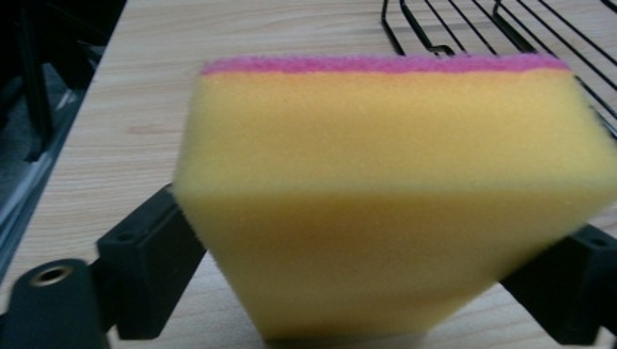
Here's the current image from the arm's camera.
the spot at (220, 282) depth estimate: 143 mm.
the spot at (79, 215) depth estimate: 162 mm.
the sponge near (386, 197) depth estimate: 47 mm.
